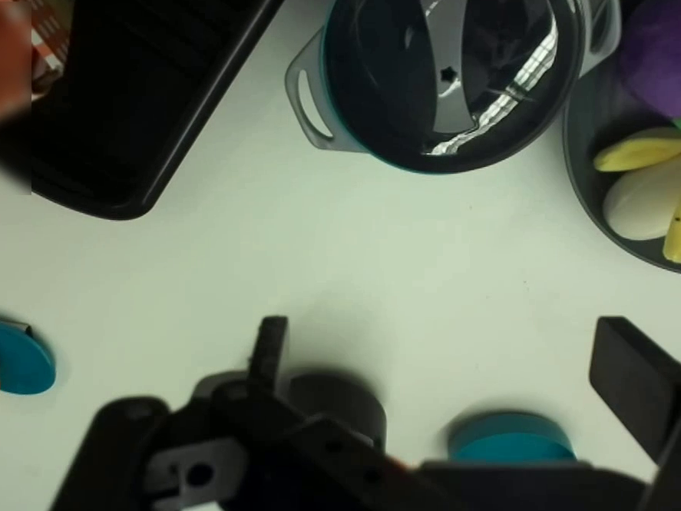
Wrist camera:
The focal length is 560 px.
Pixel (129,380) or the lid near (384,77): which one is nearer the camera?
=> The lid near (384,77).
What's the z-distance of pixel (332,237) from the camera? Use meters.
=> 0.421 m.
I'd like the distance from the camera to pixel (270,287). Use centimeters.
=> 45.3 cm.
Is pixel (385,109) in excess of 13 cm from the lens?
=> Yes.
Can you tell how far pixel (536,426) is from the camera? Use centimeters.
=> 50.9 cm.
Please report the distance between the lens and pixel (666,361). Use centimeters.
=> 12.9 cm.
